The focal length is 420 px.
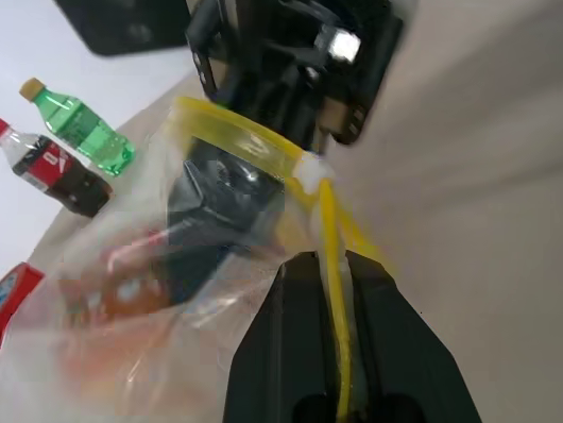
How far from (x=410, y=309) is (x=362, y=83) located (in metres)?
0.08

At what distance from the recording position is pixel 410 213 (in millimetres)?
182

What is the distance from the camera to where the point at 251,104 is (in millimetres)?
130

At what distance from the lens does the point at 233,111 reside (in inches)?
5.06

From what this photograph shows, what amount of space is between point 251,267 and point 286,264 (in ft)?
0.12

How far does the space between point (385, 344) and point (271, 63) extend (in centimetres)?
9.3

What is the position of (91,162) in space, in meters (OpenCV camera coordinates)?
(-0.275, -0.071, 0.613)

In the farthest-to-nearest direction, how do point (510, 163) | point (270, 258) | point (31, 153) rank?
point (31, 153)
point (510, 163)
point (270, 258)

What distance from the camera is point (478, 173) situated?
17.2cm

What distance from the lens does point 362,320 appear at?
69 millimetres

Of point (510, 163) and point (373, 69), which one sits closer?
point (373, 69)

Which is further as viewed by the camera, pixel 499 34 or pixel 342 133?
pixel 499 34

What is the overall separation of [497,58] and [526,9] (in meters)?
0.04

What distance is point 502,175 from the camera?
0.16 meters

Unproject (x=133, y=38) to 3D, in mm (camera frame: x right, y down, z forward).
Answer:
(-46, -54, 133)

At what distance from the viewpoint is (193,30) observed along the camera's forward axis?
0.400 feet

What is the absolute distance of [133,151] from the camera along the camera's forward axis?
610 millimetres

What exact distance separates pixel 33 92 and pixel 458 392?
0.60 metres

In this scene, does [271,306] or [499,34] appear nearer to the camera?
[271,306]

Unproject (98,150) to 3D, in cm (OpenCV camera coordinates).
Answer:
(-24.8, -8.2, 57.3)

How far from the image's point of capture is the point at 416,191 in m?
0.19

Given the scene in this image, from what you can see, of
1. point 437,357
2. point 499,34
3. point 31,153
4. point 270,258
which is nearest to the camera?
point 437,357

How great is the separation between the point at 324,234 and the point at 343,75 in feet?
0.21
